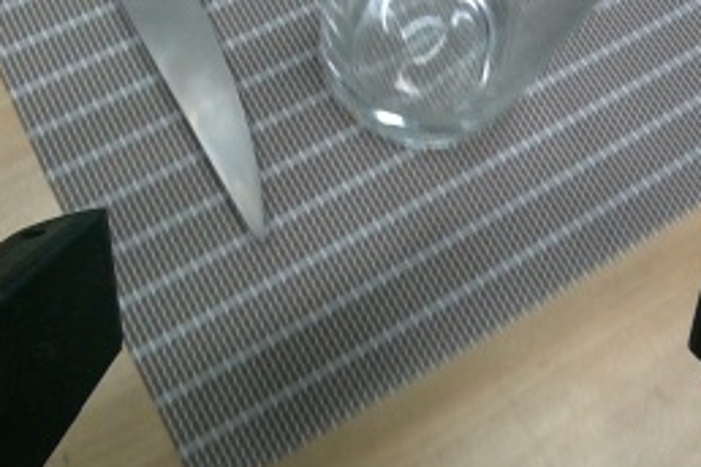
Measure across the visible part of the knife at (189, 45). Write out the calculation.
Real size ≈ 1.8 cm
Edge pixels: (156, 65), (215, 31)
Size in pixels = sqrt((215 - 156)^2 + (65 - 31)^2) = 68 px
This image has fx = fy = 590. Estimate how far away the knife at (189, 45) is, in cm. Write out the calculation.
Distance = focal length * real size / size in pixels = 590 * 1.8 / 68 = 15.6 cm
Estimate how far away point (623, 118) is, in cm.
16.5
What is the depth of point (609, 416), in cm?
14.6
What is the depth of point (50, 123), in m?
0.15
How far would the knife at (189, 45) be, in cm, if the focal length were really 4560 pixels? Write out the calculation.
Distance = focal length * real size / size in pixels = 4560 * 1.8 / 68 = 120.7 cm
